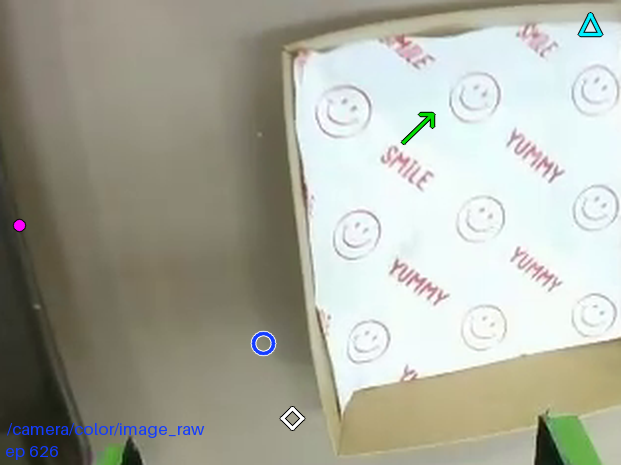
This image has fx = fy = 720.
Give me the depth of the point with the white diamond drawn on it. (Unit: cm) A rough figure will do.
27 cm

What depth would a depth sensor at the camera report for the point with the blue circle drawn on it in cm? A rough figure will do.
26 cm

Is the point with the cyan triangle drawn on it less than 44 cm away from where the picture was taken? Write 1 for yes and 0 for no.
1

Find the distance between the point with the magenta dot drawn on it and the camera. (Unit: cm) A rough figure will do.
23 cm

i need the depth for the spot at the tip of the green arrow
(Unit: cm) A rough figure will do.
23 cm

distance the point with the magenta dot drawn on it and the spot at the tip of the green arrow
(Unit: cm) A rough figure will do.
14 cm

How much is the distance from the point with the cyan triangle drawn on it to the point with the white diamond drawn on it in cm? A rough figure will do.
18 cm

